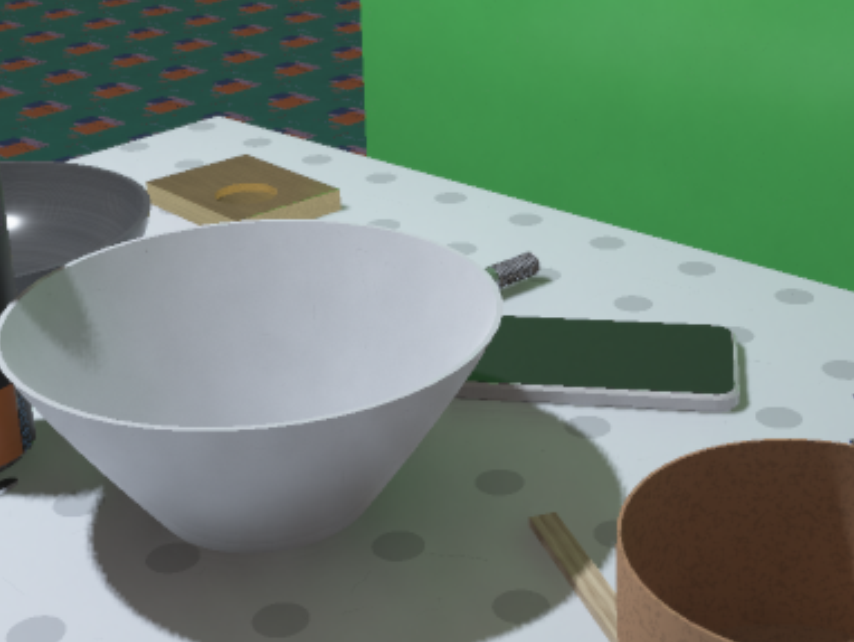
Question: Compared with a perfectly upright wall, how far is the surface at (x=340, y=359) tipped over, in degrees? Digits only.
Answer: 34

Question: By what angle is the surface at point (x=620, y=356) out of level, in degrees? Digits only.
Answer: 0

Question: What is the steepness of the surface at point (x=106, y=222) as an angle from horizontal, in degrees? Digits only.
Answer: 49

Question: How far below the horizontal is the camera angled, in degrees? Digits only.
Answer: 25

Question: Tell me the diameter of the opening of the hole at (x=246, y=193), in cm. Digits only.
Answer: 3.5

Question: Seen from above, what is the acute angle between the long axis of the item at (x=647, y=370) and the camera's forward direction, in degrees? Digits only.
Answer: 80

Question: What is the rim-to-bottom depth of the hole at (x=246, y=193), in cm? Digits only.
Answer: 0.5

